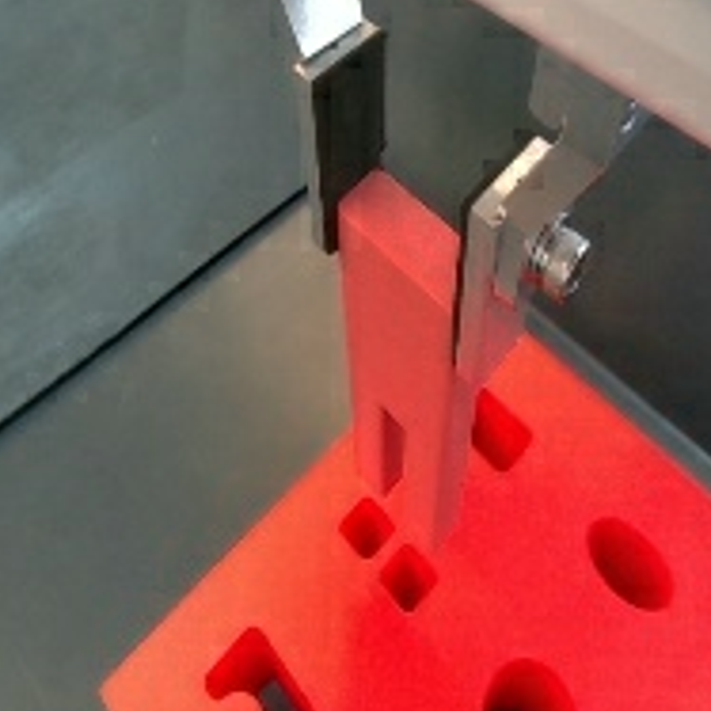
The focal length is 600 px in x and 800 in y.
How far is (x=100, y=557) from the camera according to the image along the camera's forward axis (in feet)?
1.00

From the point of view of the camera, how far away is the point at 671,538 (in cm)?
24.4

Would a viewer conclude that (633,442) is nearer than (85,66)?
Yes

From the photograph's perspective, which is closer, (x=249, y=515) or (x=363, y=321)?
(x=363, y=321)

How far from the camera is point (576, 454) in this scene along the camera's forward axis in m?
0.27

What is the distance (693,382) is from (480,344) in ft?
0.81

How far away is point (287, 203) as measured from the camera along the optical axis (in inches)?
17.28

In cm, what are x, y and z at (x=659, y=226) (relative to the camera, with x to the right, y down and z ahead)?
(15.8, -5.0, 30.4)

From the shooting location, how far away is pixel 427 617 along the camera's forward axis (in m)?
0.23

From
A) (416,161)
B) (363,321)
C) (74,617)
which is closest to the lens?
(363,321)

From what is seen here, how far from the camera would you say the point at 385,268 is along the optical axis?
14.2 centimetres

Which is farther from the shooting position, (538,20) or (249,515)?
(249,515)

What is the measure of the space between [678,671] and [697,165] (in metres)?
0.18

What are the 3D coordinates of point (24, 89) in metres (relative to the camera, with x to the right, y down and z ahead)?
(-0.196, -0.118, 0.365)

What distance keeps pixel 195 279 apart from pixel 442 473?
27.3 cm

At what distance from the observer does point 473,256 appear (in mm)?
111

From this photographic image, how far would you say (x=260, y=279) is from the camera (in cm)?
40.1

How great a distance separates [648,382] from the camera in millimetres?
333

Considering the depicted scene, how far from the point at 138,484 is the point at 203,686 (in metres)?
0.13

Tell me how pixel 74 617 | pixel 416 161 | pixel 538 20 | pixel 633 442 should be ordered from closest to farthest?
pixel 538 20 → pixel 633 442 → pixel 74 617 → pixel 416 161

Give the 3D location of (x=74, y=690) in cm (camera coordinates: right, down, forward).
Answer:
(-13.1, 11.7, 27.3)

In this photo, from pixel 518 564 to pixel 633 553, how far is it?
0.06 metres

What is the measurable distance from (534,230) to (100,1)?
376 millimetres
